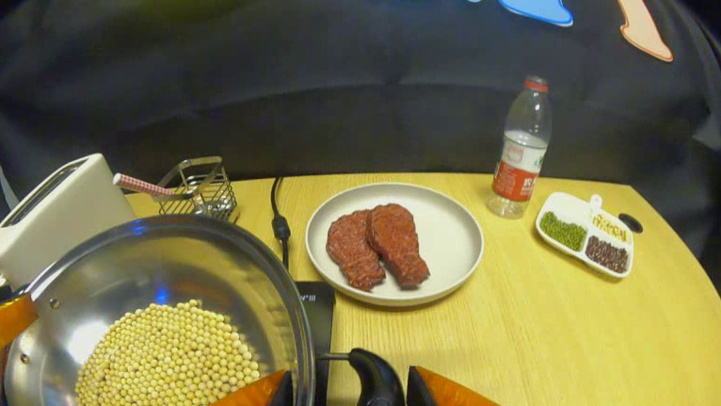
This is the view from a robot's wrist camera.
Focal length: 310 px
please estimate depth for the pot at (117, 272)
(Unit: inches) Just the number.
7.8
please estimate depth for the divided bean dish at (584, 235)
(Unit: inches) Just the number.
13.8
please estimate depth for the cooktop at (314, 309)
(Unit: inches) Just the number.
8.4
please estimate depth for the spot at pixel (216, 202)
(Unit: inches) Just the number.
15.8
please estimate depth for the spot at pixel (296, 252)
(Unit: inches) Just the number.
14.0
please estimate depth for the spot at pixel (526, 50)
(Unit: inches) Just the number.
15.0
The spot at pixel (283, 251) nearer to the lens than the spot at pixel (115, 160)?
yes
